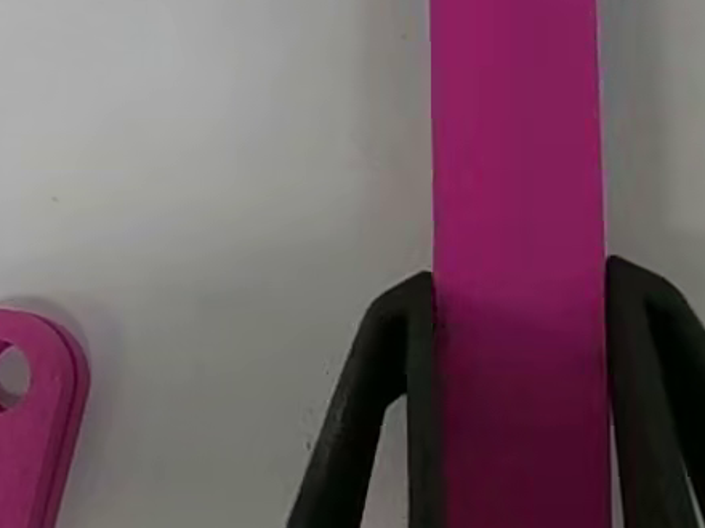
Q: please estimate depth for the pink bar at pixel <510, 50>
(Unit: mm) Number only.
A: 121
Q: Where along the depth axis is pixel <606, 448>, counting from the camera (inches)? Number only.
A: 4.4
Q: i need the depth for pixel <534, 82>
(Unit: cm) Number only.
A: 12.0
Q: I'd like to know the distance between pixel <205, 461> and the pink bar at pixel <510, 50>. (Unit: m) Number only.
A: 0.063
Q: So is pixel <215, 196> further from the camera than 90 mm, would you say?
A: yes
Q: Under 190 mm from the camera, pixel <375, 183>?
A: yes
